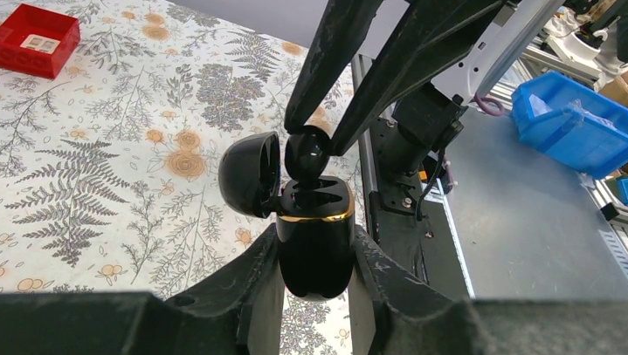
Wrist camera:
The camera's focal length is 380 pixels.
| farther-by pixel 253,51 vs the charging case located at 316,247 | 568mm |
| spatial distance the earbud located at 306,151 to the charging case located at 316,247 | 32mm |
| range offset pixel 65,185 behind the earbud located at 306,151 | 265mm |
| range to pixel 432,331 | 43mm |
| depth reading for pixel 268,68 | 648mm |
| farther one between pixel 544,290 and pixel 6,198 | Pixel 544,290 |
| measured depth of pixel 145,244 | 370mm |
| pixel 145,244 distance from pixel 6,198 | 132mm |
